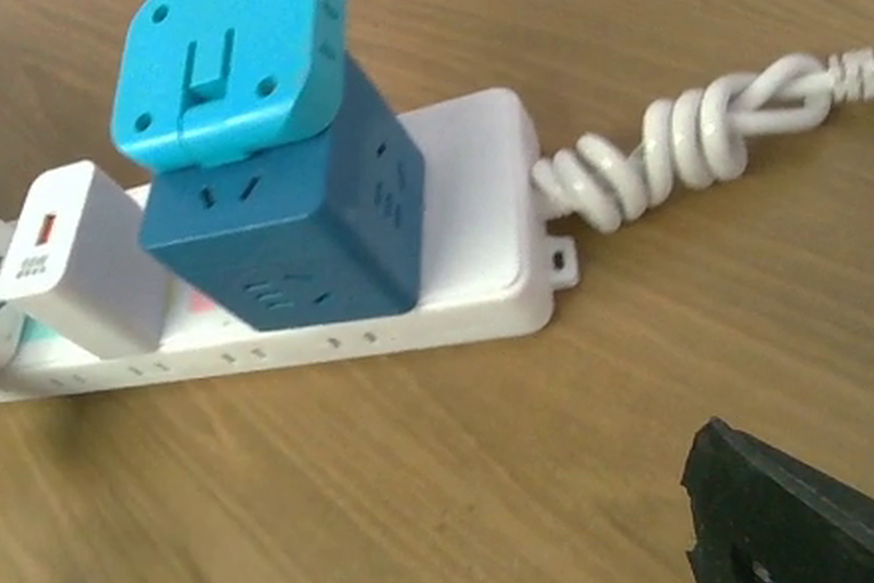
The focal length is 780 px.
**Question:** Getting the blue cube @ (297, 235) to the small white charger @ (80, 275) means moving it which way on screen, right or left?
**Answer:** left

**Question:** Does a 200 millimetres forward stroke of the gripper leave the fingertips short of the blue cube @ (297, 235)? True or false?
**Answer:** false

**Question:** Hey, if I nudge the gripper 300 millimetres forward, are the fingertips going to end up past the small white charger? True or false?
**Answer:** true

